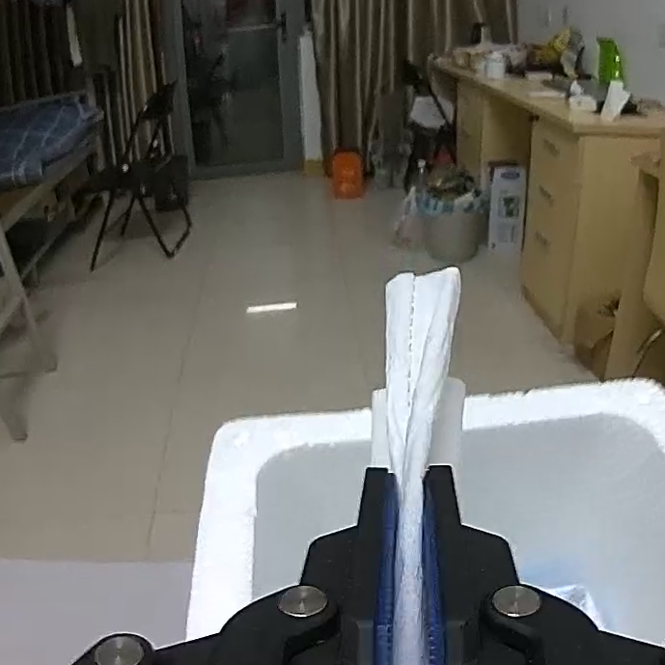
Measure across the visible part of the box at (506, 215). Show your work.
Real size ≈ 36.1 cm
Edges: (506, 248), (508, 164)
Size in the image = sqrt((508 - 506)^2 + (248 - 164)^2) = 84 px
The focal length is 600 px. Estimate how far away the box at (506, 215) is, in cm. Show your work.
Distance from the camera = focal length * real size / size in the image = 600 * 36.1 / 84 = 257.9 cm
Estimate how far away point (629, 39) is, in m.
2.088
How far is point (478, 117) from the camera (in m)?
2.418
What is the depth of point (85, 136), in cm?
273.2
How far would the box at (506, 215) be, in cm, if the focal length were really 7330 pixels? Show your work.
Distance from the camera = focal length * real size / size in the image = 7330 * 36.1 / 84 = 3150.2 cm
